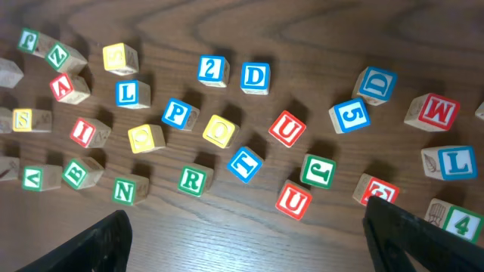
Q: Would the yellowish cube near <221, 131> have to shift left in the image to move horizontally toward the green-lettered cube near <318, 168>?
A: no
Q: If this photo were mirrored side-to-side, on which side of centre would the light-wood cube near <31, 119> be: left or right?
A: right
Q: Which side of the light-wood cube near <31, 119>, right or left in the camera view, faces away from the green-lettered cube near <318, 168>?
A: left
